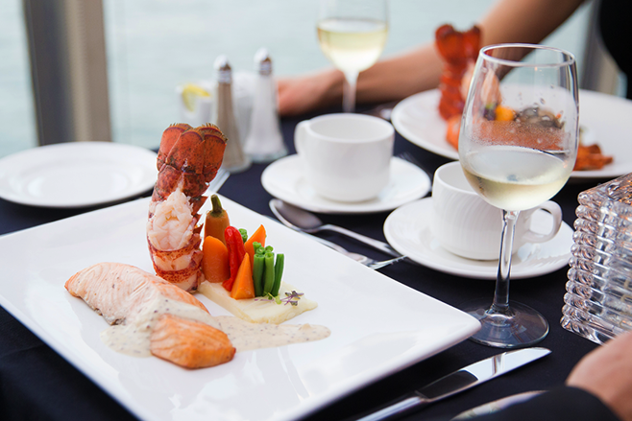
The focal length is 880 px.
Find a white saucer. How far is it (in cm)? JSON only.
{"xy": [437, 257], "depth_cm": 72.2}
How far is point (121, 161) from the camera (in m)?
0.926
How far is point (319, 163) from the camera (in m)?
0.838
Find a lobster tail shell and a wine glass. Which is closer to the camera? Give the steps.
Lobster tail shell: at (192, 181), depth ≈ 66.0 cm
Wine glass: at (519, 159), depth ≈ 59.7 cm
Depths: 59.7 < 66.0
Answer: wine glass
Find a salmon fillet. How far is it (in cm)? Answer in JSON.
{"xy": [138, 302], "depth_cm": 61.4}
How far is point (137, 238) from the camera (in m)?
0.742
